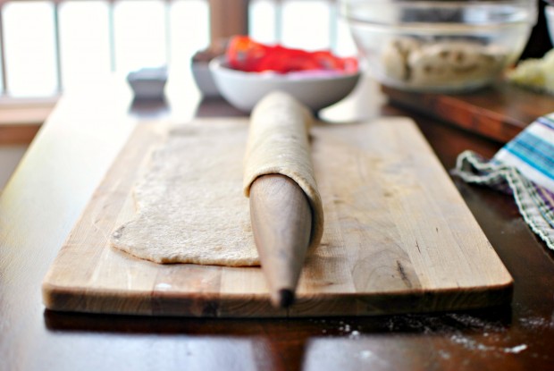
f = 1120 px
- depth of the white ceramic bowl at <289, 82>: 1468 mm.
- d(the tapered wooden rolling pin at <281, 192>, the rolled out pizza dough at <218, 186>): 165 mm.
- range the white ceramic bowl at <289, 82> to the point at <494, 222>: 439 mm.
- the rolled out pizza dough at <218, 186>-the tapered wooden rolling pin at <281, 192> closer to camera: The tapered wooden rolling pin.
- line length the point at <386, 153> to the point at <277, 165>: 296 mm.
- lens-to-point at <24, 129> distance: 1893 mm.
